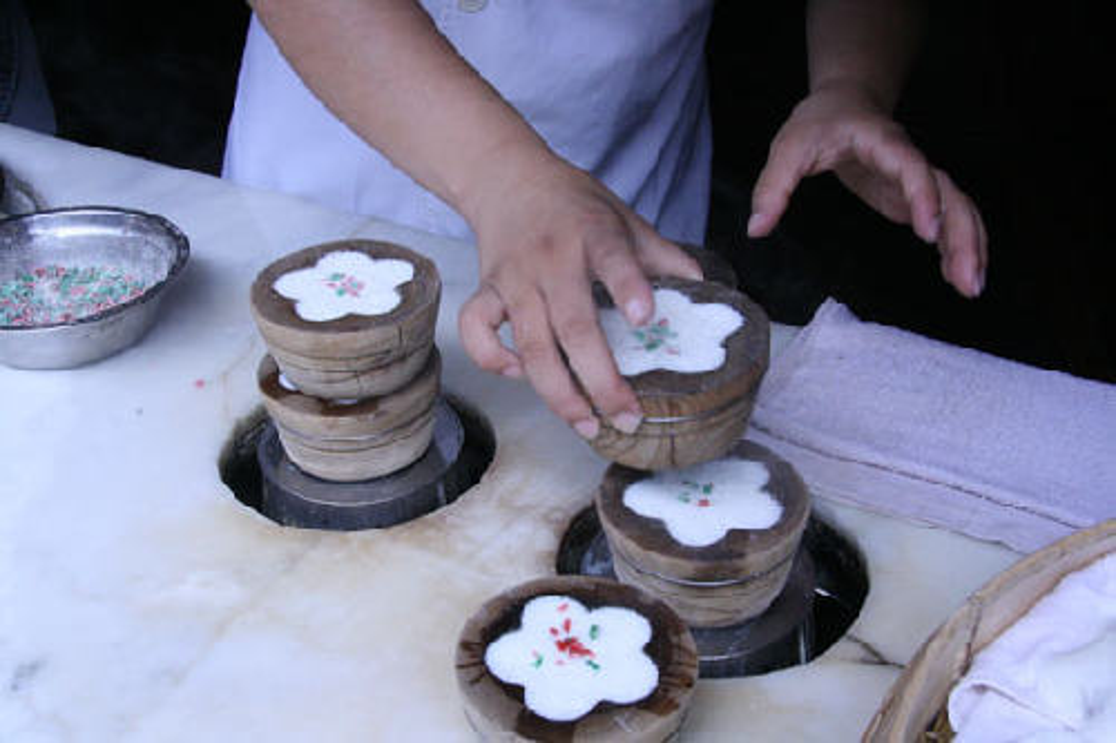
Verify: width of the wooden mold at pixel (x=715, y=565) > 20 centimetres? Answer yes or no.
=> No
Along the viewing direction, how far away is the wooden mold at pixel (x=715, y=565)?
=> About 87.6 centimetres
